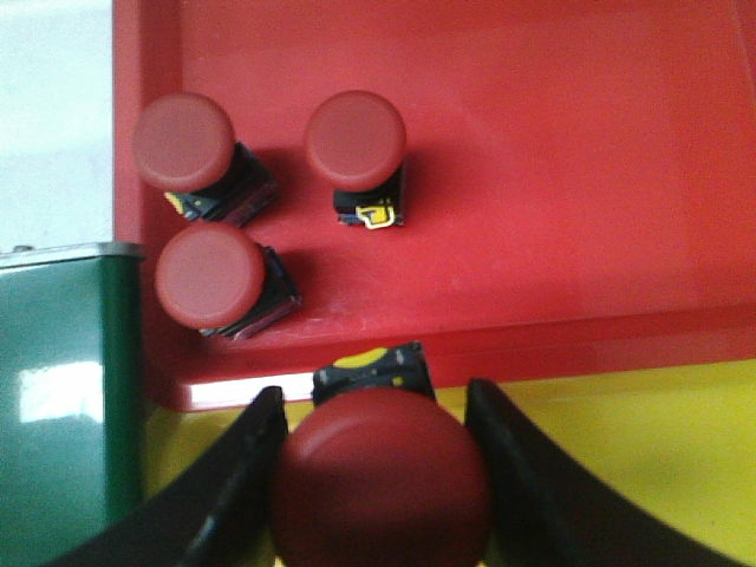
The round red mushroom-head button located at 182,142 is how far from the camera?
214 millimeters

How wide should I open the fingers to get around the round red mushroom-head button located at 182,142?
37 millimeters

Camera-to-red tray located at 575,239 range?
279 millimeters

